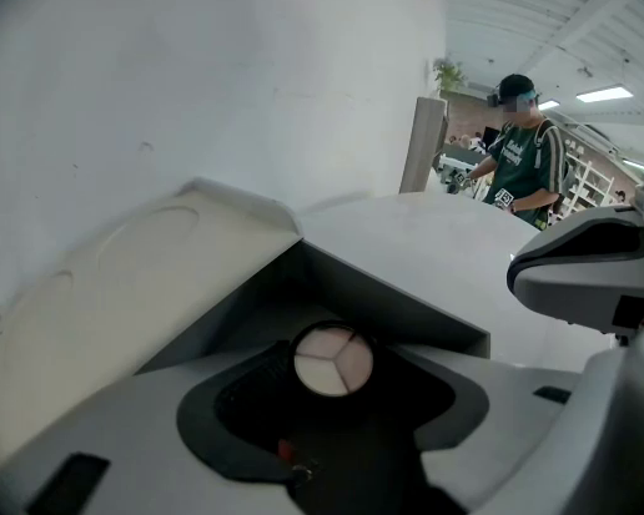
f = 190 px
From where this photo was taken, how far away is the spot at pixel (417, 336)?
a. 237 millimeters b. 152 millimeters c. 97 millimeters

c

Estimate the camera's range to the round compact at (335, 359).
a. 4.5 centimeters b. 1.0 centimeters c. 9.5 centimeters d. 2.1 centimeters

c

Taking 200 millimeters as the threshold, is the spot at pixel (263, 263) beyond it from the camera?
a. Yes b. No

b

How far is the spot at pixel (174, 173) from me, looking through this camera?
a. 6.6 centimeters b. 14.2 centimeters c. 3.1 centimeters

b

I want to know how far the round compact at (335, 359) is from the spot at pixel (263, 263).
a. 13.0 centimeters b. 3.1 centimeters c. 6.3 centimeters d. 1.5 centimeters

c

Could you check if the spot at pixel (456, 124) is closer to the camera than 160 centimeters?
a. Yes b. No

b

